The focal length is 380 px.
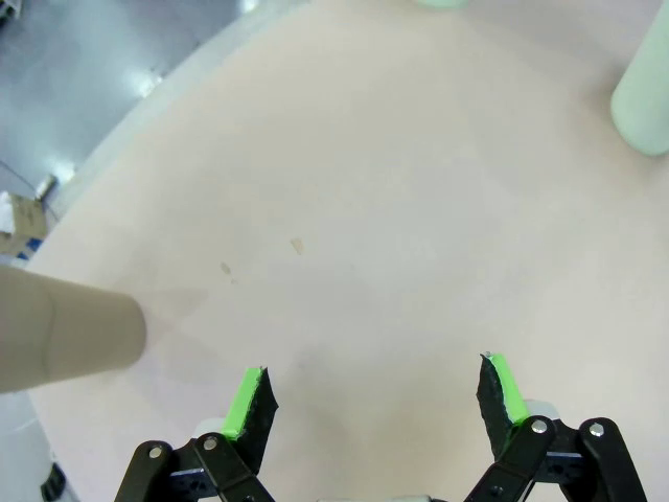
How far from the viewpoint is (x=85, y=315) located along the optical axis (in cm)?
21.7

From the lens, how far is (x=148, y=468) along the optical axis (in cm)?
7.8

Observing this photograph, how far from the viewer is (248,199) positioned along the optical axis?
280 millimetres

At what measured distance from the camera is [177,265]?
0.940ft

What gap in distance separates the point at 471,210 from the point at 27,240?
6.593ft

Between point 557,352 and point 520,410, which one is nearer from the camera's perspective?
point 520,410

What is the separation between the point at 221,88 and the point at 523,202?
0.263 metres

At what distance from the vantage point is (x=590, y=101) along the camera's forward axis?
0.771ft

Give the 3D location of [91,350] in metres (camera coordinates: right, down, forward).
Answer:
(-0.172, 0.064, 0.221)

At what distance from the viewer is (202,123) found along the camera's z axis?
30.0 cm

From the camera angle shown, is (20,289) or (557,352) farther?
(557,352)

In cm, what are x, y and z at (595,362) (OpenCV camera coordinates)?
(17.9, 7.2, 21.4)

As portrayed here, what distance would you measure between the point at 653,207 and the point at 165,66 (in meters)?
1.854

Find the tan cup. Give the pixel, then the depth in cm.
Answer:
(63, 335), 19.3 cm

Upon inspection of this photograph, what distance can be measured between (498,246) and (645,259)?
122 mm

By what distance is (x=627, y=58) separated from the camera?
23.0 centimetres

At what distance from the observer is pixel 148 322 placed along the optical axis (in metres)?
0.286

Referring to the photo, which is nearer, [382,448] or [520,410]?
[520,410]
